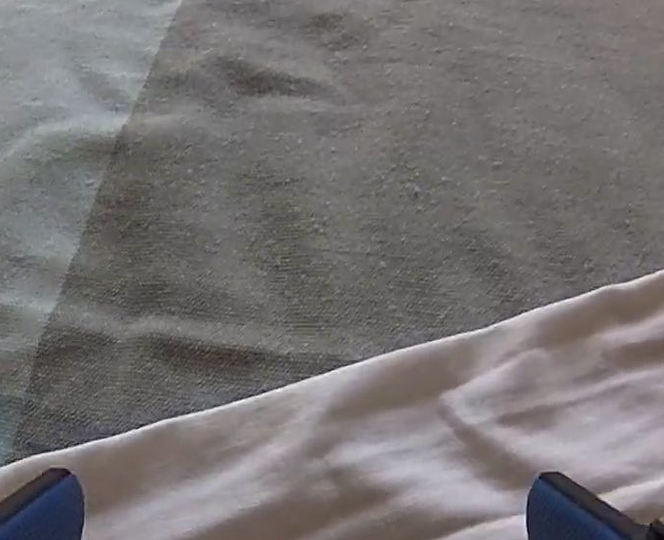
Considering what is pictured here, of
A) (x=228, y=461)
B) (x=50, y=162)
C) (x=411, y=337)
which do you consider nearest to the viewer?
(x=228, y=461)

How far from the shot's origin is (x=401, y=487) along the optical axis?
0.184 m

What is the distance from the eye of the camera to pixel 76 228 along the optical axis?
0.234 meters

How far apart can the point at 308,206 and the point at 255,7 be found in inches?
4.48

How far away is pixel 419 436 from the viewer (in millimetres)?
191

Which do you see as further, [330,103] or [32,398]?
[330,103]

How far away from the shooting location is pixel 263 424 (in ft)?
0.639

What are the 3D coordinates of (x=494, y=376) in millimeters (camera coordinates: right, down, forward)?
(46, 30, 201)

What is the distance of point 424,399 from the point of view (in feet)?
0.648

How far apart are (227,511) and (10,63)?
0.212 metres

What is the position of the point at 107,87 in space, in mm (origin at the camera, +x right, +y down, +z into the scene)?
(-88, -73, 272)

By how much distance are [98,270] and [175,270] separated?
26 mm

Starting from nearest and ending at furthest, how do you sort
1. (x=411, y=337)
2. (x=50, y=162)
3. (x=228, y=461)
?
(x=228, y=461) < (x=411, y=337) < (x=50, y=162)

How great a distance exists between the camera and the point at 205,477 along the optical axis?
0.611 ft

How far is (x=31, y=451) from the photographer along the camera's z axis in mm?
194

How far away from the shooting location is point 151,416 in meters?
0.200

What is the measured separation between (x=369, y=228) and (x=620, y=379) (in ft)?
0.302

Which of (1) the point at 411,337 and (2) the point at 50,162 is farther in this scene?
(2) the point at 50,162

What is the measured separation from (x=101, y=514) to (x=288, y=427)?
2.21 inches

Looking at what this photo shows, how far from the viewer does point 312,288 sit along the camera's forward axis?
0.732 feet

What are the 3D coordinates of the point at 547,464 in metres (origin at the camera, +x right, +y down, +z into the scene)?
(0.059, 0.052, 0.186)

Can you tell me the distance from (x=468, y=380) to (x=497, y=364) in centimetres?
1.0
